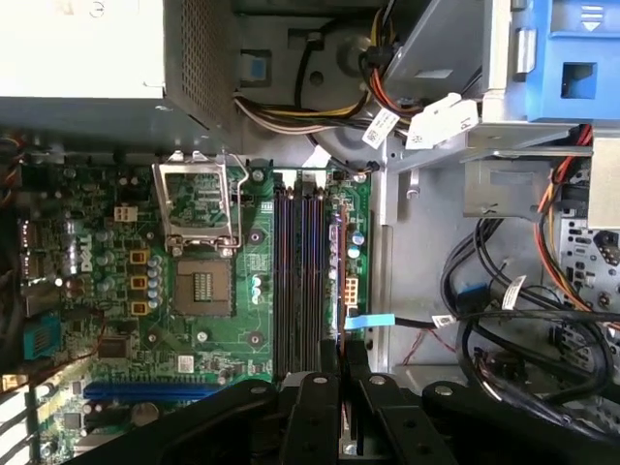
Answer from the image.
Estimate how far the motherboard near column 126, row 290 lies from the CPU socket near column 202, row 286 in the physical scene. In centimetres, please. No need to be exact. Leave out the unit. 6
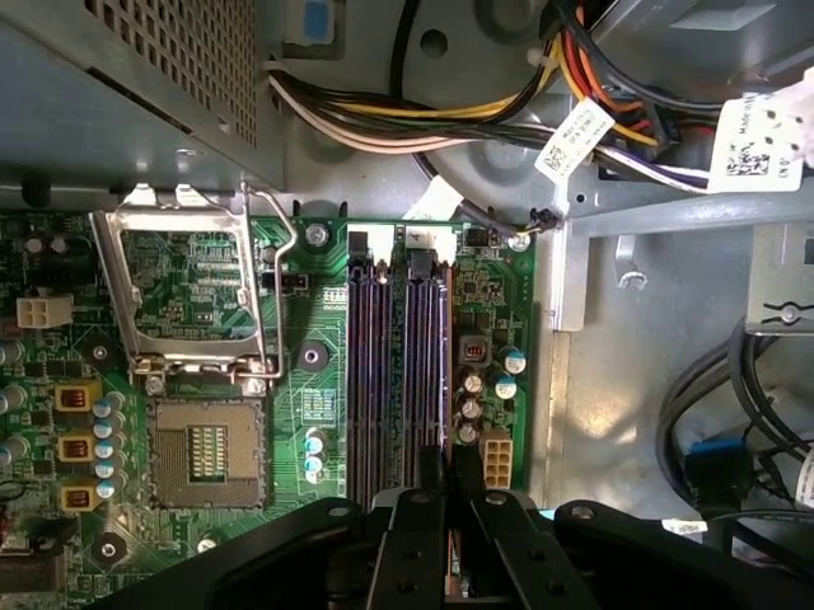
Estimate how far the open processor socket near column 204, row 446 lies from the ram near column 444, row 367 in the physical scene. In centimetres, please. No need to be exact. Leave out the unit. 9
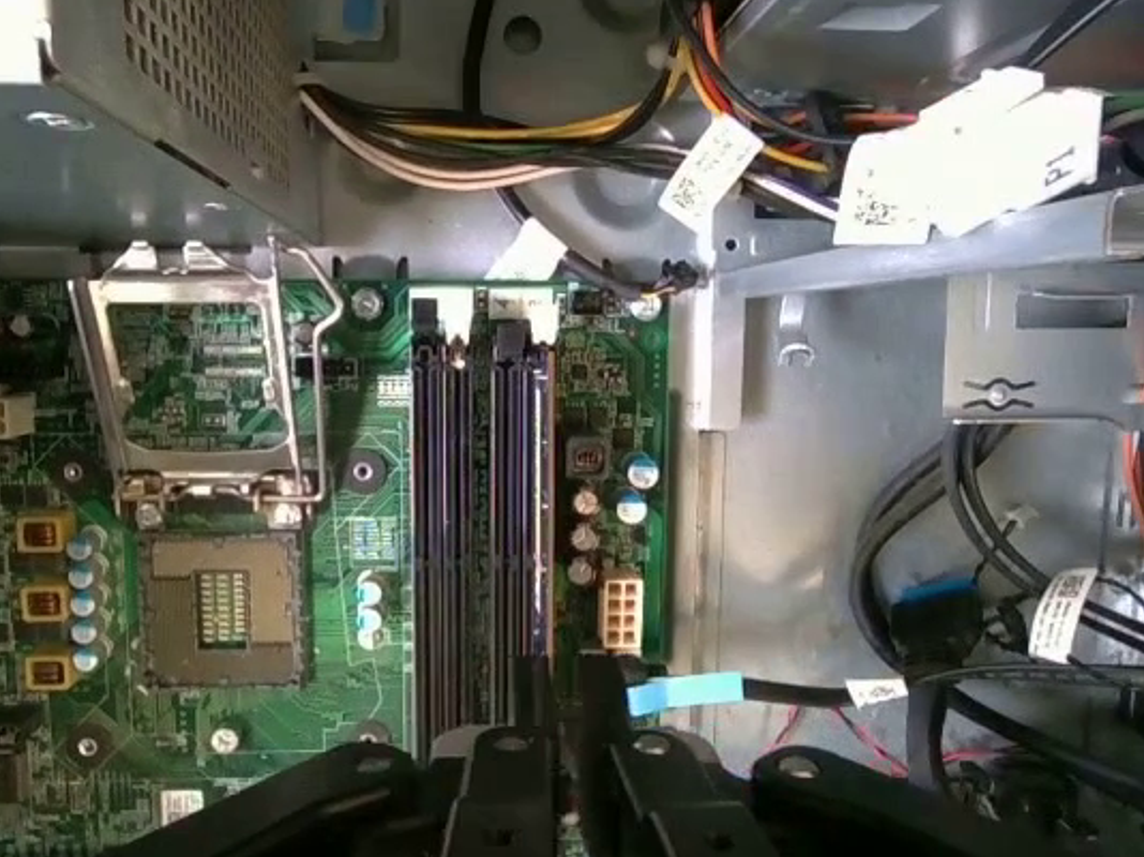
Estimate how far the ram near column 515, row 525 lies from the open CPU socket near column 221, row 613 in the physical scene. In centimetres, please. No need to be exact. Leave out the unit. 8
